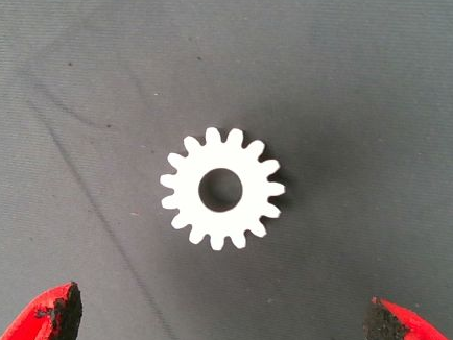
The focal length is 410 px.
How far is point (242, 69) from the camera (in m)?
0.147
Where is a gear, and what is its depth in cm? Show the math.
Location: (213, 155)
Opposite edges: (174, 190), (283, 185)
Apparent span = sqrt((283 - 174)**2 + (190 - 185)**2) = 109 px
Actual span ~ 3.6 cm
Depth = focal length * actual span / apparent span = 410 * 3.6 / 109 = 13.5 cm
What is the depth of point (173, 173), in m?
0.159
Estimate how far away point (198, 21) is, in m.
0.147
